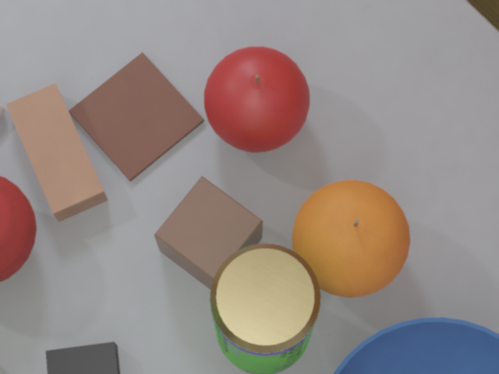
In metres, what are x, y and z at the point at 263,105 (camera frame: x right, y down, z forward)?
(0.010, -0.055, 0.752)

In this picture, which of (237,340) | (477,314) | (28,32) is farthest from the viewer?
(28,32)

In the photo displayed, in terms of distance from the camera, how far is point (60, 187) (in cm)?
78.0

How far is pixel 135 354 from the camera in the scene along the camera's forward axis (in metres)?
0.772

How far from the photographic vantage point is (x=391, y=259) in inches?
28.66

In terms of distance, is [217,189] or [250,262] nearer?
[250,262]

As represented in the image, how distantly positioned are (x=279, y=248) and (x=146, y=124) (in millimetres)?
190

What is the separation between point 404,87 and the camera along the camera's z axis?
32.53 inches

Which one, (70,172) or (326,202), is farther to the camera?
(70,172)

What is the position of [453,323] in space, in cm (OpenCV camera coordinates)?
(13.4, 9.0, 73.3)

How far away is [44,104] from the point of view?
797 millimetres

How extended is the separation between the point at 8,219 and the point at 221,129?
15.6cm

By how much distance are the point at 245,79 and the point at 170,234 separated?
116 mm

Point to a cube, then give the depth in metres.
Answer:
(207, 231), 0.743 metres

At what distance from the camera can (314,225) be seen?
729 mm

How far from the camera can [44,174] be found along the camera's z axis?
783 mm

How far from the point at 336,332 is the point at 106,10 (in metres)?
0.297

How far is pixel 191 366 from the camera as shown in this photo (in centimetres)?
77.0

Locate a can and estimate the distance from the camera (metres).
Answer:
[264, 308], 0.658 metres
